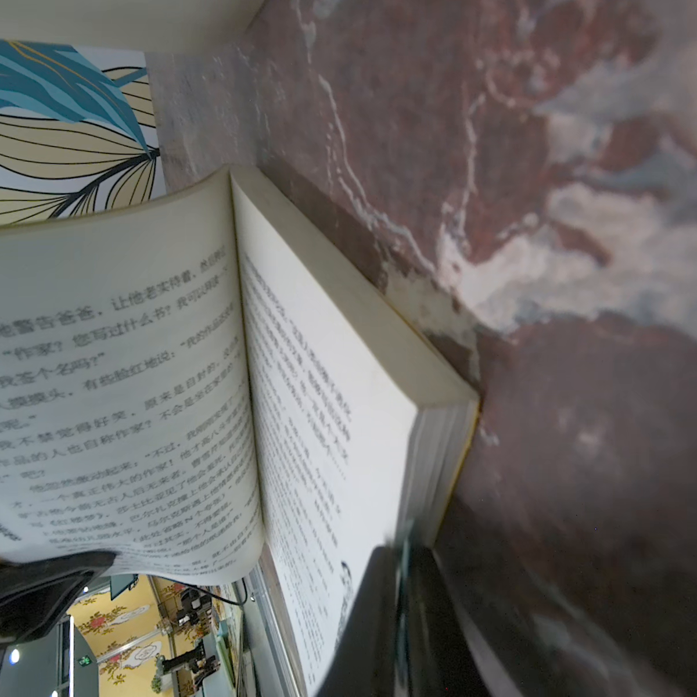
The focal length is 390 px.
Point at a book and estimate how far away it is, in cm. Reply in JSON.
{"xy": [147, 381], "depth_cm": 13.3}
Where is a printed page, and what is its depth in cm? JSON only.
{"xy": [333, 412], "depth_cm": 10.3}
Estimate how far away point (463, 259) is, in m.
0.070
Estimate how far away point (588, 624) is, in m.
0.062
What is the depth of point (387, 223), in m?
0.089
